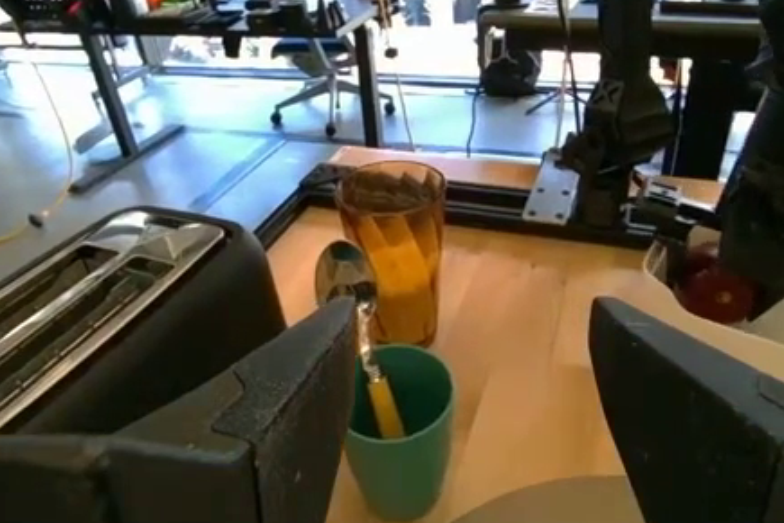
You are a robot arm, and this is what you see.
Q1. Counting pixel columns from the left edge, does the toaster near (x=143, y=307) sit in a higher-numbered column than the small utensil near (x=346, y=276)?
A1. no

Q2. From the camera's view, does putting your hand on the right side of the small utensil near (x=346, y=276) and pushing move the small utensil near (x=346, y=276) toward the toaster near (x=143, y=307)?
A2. yes

